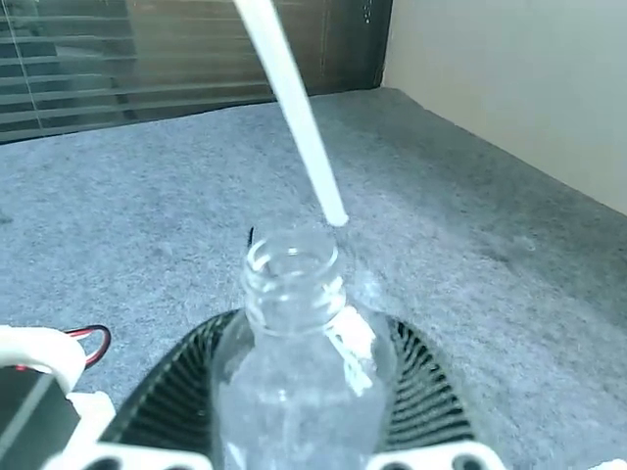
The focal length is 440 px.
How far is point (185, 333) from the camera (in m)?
0.309
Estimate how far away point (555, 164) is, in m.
0.528
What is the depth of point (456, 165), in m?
0.540
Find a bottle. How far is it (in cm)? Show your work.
Position in the image: (304, 362)
Edges: (215, 350), (394, 350)
Apparent span = 394 − 215 = 179 px
True span ≈ 4.3 cm
Depth = focal length × true span ÷ apparent span = 440 × 4.3 ÷ 179 = 10.6 cm
